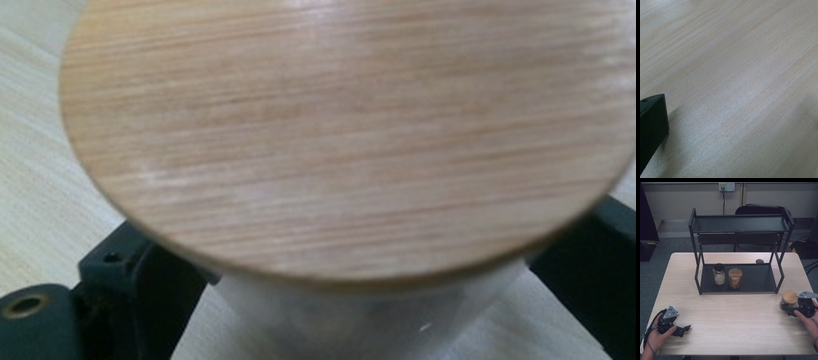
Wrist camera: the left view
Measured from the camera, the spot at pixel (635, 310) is 0.061 m away.
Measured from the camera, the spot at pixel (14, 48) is 0.188 m away.
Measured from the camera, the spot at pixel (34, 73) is 0.178 m away.
